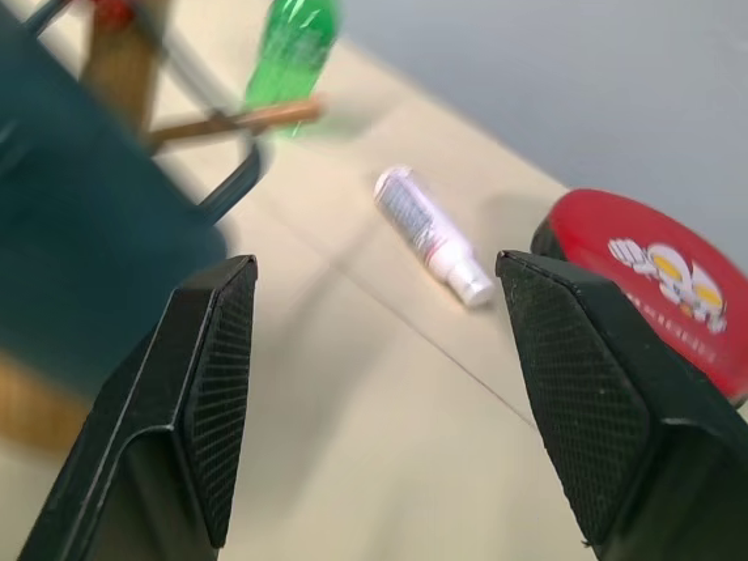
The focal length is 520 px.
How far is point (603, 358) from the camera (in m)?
0.066
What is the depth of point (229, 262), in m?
0.092
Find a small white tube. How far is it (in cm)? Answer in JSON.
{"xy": [443, 250], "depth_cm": 37.7}
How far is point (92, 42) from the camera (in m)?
0.161
